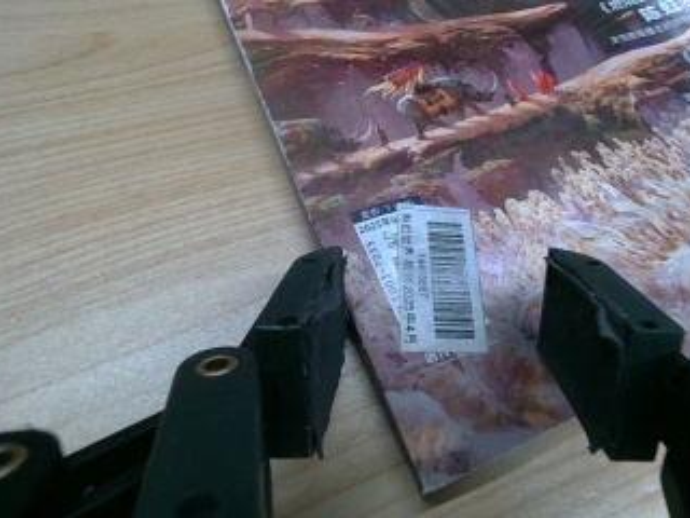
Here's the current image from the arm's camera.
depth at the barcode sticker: 4 inches.
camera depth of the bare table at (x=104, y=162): 5 inches.
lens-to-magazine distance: 5 inches.
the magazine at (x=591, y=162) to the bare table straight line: 5 inches.
